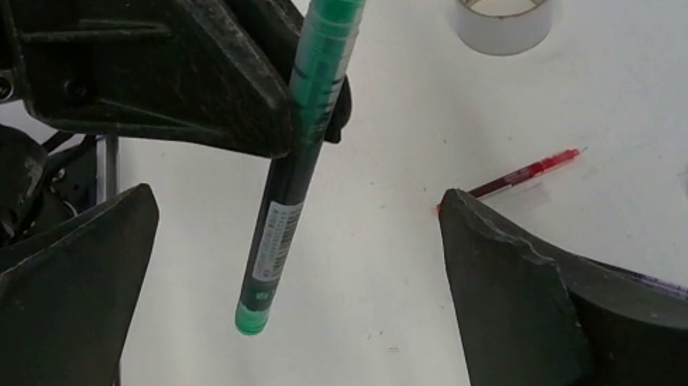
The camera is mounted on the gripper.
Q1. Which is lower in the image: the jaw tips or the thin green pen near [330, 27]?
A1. The jaw tips.

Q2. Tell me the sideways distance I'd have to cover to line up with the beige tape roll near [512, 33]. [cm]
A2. 16.8cm right.

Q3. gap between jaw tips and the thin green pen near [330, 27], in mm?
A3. 67mm.

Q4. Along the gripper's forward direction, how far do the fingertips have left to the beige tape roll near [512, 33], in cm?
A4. 28.7cm.

